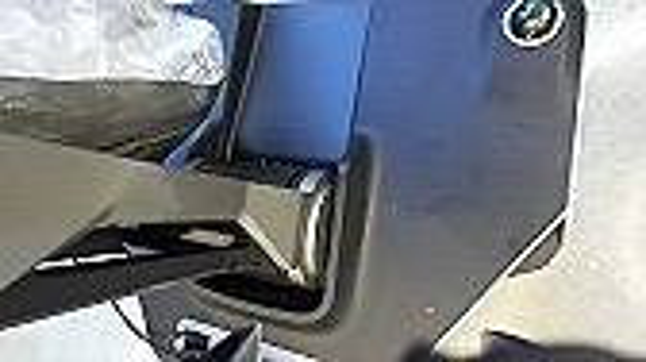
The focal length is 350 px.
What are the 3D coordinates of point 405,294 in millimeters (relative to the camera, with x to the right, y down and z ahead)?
(94, 128, 390)

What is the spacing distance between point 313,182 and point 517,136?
0.225 m

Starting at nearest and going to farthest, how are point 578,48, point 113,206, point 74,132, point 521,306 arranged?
point 113,206, point 74,132, point 578,48, point 521,306

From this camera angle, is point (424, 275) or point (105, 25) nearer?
point (105, 25)

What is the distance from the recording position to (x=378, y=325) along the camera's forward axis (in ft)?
1.292

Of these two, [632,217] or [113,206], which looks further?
[632,217]

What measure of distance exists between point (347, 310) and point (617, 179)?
498 millimetres

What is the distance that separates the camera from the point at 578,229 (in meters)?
0.569

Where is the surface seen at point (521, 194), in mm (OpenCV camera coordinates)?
(212, 14, 368)

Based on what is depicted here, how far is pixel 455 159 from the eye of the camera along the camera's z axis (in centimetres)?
38.7

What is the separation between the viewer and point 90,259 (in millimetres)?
245

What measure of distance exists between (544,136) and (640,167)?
0.333 metres

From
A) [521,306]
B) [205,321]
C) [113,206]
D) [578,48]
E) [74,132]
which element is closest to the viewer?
[113,206]

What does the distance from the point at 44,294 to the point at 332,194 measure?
27.3cm

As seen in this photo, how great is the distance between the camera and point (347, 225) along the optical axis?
1.330 ft

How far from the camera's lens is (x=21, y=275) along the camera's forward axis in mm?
147

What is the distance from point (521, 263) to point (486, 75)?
0.205 metres

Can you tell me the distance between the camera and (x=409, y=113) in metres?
0.405

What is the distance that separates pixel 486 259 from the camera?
0.372 metres

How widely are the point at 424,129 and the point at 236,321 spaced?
0.336m

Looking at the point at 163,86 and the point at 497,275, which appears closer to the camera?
the point at 163,86

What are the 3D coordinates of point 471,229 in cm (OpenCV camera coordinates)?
(16.3, 5.3, 37.8)

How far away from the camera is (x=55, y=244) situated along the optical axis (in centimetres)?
15.4
